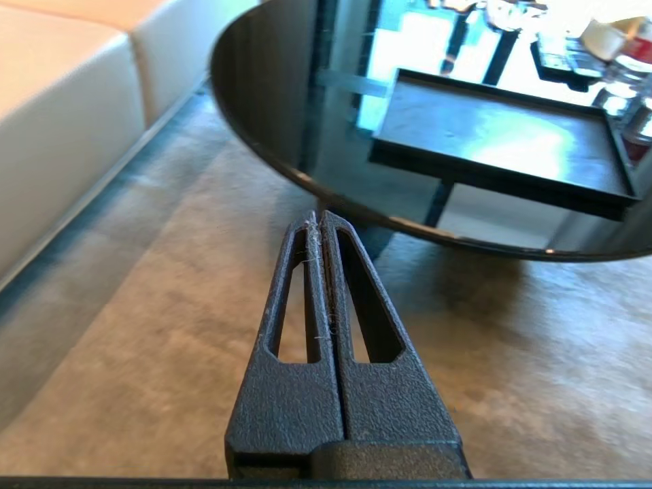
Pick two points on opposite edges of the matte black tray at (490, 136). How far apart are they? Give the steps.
True span ≈ 35.0 cm
Opposite edges: (386, 113), (627, 168)
Span in the image = √((627 - 386)² + (168 - 113)²) = 247 px
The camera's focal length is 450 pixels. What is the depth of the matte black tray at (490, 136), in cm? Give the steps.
Depth = focal length × true span / span in the image = 450 × 35.0 / 247 = 63.8 cm
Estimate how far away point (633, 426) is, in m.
0.831
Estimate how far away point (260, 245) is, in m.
1.098
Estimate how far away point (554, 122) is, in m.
0.707
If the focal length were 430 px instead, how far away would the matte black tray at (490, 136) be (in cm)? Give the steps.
Depth = focal length × true span / span in the image = 430 × 35.0 / 247 = 60.9 cm
